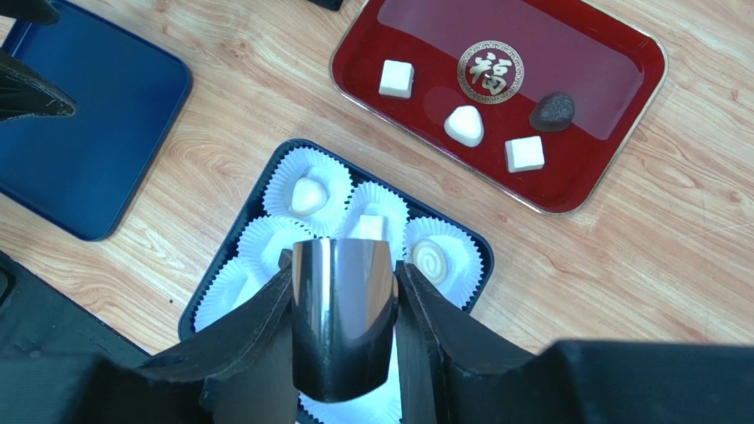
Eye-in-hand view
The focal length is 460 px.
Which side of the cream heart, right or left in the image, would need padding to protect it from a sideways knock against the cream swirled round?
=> right
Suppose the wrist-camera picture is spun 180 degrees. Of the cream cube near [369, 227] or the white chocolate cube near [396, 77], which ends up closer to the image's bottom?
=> the white chocolate cube
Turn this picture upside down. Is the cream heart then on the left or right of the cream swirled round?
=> right
